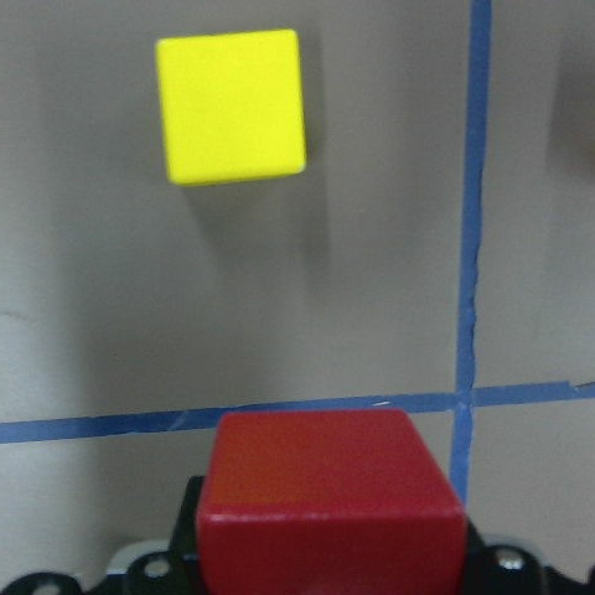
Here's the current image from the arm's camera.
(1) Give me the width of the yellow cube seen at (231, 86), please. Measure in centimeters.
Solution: 4.9 cm
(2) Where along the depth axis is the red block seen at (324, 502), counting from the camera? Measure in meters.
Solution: 0.109 m
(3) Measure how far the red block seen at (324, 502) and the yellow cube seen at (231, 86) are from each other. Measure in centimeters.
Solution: 14.4 cm
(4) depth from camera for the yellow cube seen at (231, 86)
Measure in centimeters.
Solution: 19.8 cm
